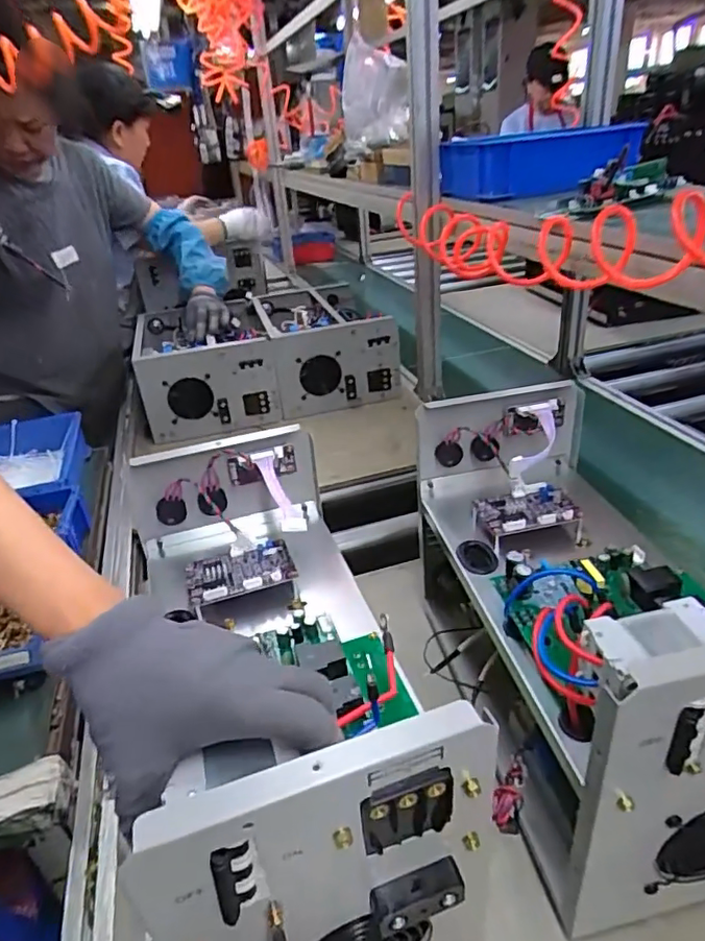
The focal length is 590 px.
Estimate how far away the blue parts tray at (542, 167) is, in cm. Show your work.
Edge pixels: (440, 173), (640, 155)
Real span: about 33.9 cm
Span in pixels = sqrt((640 - 440)^2 + (173 - 155)^2) = 201 px
Depth = focal length * real span / span in pixels = 590 * 33.9 / 201 = 99.5 cm
